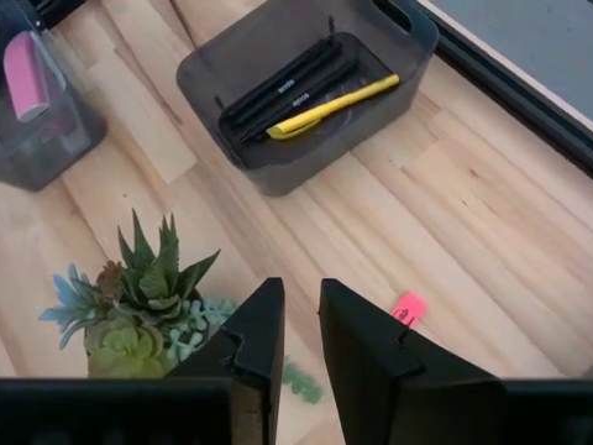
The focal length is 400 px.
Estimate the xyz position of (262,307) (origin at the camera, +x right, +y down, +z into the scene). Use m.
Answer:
(-0.007, 0.018, 0.085)

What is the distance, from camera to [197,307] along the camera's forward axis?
0.305m

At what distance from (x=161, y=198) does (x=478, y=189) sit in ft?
0.998

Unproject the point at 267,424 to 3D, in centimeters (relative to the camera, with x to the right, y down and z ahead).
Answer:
(-0.5, 3.1, 6.1)

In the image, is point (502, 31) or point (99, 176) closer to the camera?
point (99, 176)

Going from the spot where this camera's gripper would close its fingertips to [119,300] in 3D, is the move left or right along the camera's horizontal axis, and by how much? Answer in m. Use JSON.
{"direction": "left", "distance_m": 0.130}

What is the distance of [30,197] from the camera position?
0.434 m

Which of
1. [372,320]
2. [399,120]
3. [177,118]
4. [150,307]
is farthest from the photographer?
[177,118]

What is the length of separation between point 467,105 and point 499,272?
15.9 centimetres

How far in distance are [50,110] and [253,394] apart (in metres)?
0.425

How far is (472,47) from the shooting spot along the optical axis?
1.283 feet

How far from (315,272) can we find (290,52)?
0.243 metres

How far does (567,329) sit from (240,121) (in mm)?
341

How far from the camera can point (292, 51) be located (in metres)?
0.439

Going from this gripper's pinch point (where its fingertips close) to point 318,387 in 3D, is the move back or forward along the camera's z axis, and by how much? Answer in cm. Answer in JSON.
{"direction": "forward", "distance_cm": 22.6}

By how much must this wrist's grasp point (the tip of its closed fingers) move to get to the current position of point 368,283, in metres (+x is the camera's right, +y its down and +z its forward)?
(0.060, 0.034, 0.246)

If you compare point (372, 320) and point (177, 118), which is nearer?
point (372, 320)

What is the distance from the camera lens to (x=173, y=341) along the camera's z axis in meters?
0.296

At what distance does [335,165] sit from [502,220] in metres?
0.153

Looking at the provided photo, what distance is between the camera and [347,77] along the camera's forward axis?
0.416 metres

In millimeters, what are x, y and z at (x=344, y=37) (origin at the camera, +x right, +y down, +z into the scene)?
(50, -196, 432)

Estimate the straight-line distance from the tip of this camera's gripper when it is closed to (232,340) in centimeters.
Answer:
4.3

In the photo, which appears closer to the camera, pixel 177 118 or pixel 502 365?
pixel 502 365

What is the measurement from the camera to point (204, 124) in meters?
0.425

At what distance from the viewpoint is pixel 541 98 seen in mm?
366

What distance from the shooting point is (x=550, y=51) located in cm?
131.4

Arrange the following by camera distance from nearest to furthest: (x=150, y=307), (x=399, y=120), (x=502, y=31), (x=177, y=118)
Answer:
(x=150, y=307) → (x=399, y=120) → (x=177, y=118) → (x=502, y=31)
